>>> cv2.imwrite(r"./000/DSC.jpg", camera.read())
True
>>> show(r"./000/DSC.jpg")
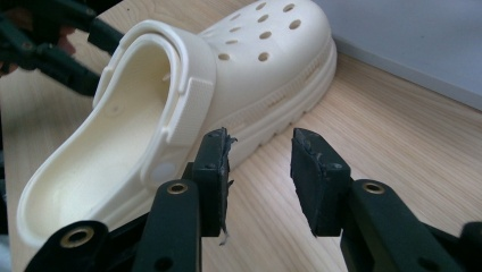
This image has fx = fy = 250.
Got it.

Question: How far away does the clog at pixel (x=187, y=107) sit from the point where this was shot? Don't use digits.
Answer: one hundred twenty-five millimetres

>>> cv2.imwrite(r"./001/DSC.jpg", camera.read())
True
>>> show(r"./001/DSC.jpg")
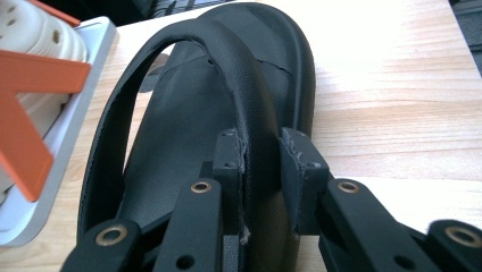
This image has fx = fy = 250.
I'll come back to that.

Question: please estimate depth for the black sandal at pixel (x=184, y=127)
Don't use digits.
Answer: one hundred seventy-two millimetres

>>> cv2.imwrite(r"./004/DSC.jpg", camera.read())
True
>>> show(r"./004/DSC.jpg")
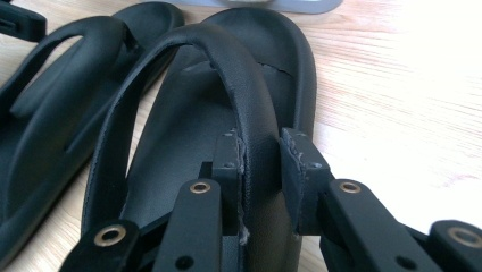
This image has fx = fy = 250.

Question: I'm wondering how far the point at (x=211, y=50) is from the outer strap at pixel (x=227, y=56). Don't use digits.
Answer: eleven millimetres

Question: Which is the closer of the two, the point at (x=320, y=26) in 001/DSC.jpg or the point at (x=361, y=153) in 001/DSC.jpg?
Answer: the point at (x=361, y=153) in 001/DSC.jpg

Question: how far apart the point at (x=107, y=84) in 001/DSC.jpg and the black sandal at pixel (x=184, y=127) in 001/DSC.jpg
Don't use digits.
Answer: one hundred forty-one millimetres

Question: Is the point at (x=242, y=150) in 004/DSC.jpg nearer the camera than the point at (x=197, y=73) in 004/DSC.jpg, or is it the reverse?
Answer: the point at (x=242, y=150) in 004/DSC.jpg

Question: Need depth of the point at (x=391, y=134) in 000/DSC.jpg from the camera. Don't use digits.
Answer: one hundred seventy-nine millimetres

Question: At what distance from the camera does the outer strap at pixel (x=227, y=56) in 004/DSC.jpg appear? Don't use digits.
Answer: one hundred three millimetres

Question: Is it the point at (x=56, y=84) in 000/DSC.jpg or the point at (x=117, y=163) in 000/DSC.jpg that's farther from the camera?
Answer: the point at (x=56, y=84) in 000/DSC.jpg

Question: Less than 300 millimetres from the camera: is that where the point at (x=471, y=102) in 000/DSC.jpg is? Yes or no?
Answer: yes

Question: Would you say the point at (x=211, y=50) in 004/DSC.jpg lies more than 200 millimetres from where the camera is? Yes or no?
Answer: no

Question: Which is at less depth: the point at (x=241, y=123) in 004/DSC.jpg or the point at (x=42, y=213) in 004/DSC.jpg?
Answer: the point at (x=241, y=123) in 004/DSC.jpg

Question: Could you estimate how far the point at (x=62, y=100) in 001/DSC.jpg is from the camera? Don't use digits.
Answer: two hundred forty-one millimetres

